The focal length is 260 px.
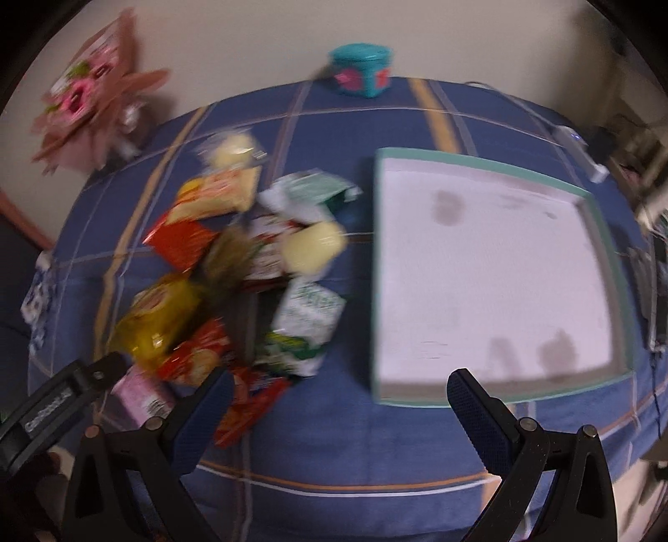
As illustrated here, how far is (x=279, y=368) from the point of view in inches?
6.40

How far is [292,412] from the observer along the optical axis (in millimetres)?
179

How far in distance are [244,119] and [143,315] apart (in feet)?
1.121

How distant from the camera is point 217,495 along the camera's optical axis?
0.506 ft

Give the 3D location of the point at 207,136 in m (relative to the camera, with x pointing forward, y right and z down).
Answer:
(0.325, -0.215, -0.259)

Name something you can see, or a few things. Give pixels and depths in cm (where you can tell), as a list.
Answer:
- pink bouquet [92, 96]
- power strip [585, 154]
- teal box [362, 75]: 27.8 cm
- phone [660, 292]

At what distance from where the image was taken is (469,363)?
17.7 centimetres

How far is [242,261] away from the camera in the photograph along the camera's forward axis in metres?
0.195

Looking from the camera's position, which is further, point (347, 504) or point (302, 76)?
point (302, 76)

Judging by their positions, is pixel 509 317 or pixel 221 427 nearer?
pixel 221 427

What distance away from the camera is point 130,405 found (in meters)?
0.154

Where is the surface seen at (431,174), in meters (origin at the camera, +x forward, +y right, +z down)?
(0.241, 0.100, -0.127)

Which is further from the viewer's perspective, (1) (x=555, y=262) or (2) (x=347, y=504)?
(1) (x=555, y=262)

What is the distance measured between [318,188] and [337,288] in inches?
3.41

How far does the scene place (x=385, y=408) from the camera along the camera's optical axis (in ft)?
0.568

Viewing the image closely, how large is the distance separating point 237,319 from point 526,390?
0.257 m

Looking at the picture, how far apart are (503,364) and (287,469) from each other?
0.191 metres

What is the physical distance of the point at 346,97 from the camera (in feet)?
1.047
